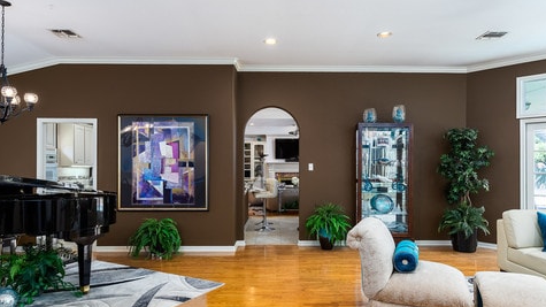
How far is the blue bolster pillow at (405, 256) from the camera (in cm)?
262.5
